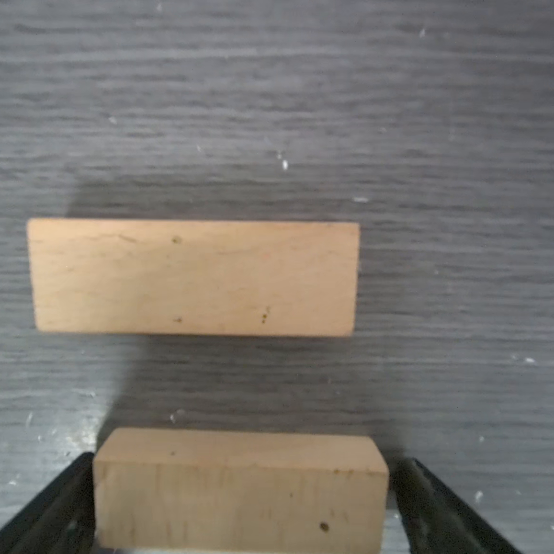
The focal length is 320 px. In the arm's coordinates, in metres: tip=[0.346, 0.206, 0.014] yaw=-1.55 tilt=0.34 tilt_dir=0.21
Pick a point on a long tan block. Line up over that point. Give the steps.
Long tan block: at (189, 489)
Going straight down, the gripper lands at: (255, 472)
Error right in the image ≈ -0.015 m
Error up in the image ≈ 0.007 m, ignoring height (the point only appears below the landing spot because of the viewpoint)
Image right, in the arm's axes = (cos(yaw), sin(yaw)) = (cos(-1.55), sin(-1.55)) = (0.021, -1.000)
Image up, in the arm's axes = (-sin(yaw), cos(yaw)) = (1.000, 0.021)
Move = error right × image right + error up × image up = -0.015 × (0.021, -1.000) + 0.007 × (1.000, 0.021) = (0.007, 0.015) m
Target = tip + move = (0.346, 0.206) + (0.007, 0.015) = (0.353, 0.221) m
Length of the move = √(0.007² + 0.015²) = 0.017 m
Lined up before the move (within 0.02 m)? 0.017 < 0.02, so yes
